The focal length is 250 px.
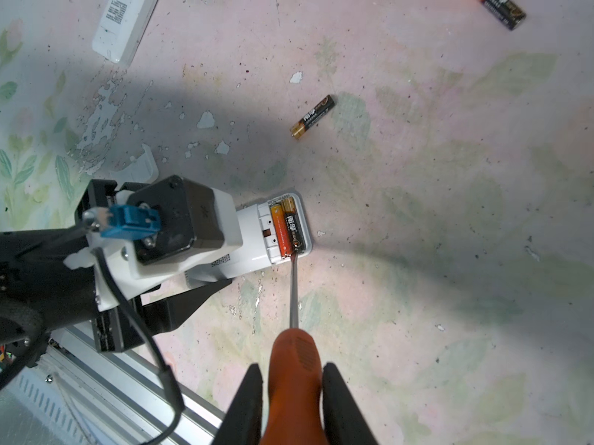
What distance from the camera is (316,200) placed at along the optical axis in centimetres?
22.5

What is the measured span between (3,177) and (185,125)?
315 mm

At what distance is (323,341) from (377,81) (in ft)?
0.70

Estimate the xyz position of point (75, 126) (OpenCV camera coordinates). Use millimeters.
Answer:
(-282, -114, 316)

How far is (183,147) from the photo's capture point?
268mm

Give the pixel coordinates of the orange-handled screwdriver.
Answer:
(294,358)

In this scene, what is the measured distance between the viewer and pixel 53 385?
0.29 meters

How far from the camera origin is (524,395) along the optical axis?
0.17 m

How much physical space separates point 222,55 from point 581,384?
0.39 metres

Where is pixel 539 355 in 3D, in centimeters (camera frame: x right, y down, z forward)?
(16.8, 8.6, 17.5)

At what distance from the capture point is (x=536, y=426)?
0.564ft

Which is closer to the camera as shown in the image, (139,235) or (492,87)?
(139,235)

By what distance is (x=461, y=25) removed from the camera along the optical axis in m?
0.21

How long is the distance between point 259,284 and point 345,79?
18.9 cm

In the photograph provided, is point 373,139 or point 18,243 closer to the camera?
point 18,243

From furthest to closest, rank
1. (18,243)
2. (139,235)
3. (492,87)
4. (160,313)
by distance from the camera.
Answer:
(492,87)
(160,313)
(18,243)
(139,235)

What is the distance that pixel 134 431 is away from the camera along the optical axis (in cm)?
25.6

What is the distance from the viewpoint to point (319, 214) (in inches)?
8.80

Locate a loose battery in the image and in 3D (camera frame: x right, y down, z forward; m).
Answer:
(311, 117), at (0.013, -0.085, 0.223)
